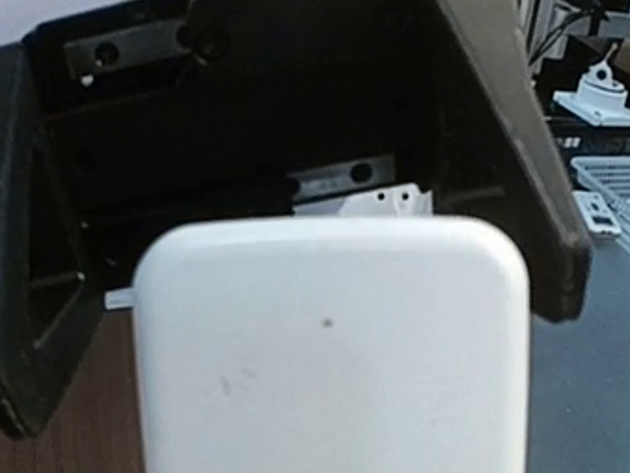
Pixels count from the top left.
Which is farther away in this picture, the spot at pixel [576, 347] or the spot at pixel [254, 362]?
The spot at pixel [576, 347].
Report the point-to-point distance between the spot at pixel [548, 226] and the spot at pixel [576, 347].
59.4 cm.
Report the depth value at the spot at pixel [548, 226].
8.6 cm.
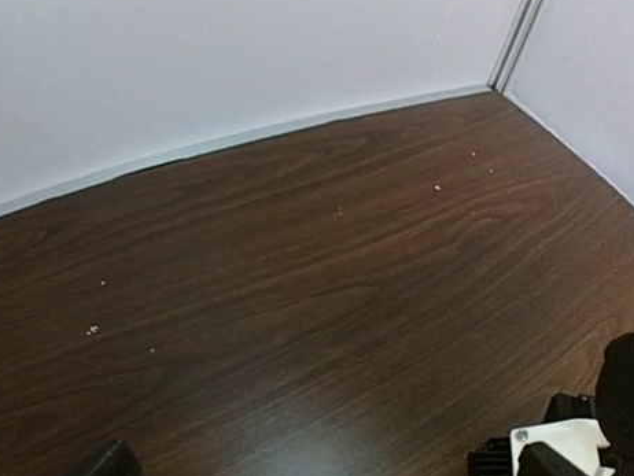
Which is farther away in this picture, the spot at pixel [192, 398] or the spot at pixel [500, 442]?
The spot at pixel [192, 398].
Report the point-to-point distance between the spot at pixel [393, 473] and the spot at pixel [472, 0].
66.8 cm.
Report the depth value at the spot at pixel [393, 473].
31.5 cm.
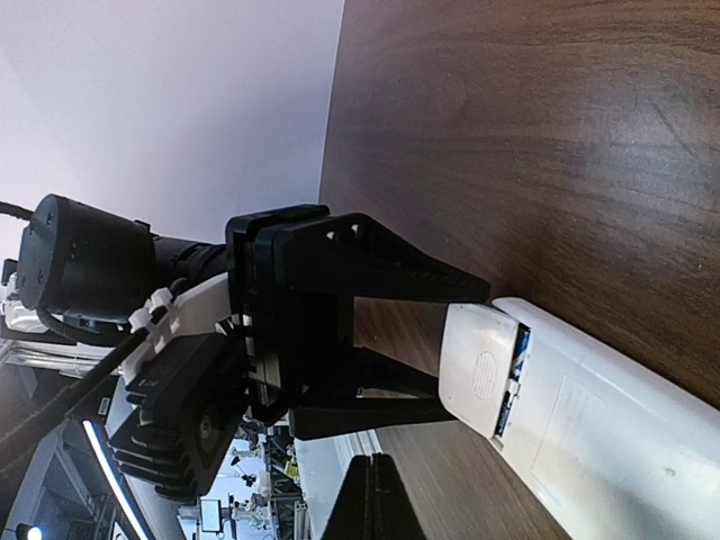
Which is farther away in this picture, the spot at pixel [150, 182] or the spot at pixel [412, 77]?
The spot at pixel [150, 182].
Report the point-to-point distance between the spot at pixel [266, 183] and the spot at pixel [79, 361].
58.7 cm.
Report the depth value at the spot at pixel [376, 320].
32.0 cm.
